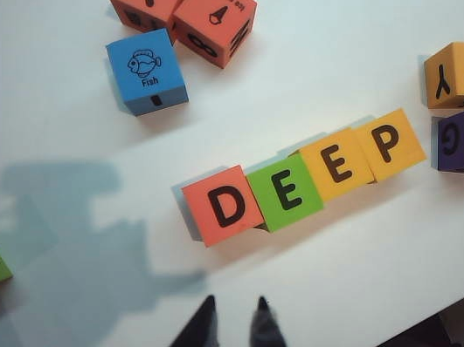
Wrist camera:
Sweeping your eyes right to left across the picture, which one do you see second, the blue block at pixel (143, 61) or the red-orange block at pixel (221, 200)? Answer: The blue block
If the camera swivels sideways, in which direction, right or left, does the yellow block at pixel (392, 148) get centred before it is lost? Answer: Right
If you packed items into a bag while scanning the picture left to right, would the yellow block at pixel (392, 148) go in after the red-orange block at pixel (221, 200)? Answer: Yes
If a tool sweeps the green block at pixel (283, 187) leftward in the camera image, does the green block at pixel (283, 187) get closer to the blue block at pixel (143, 61)? Answer: Yes
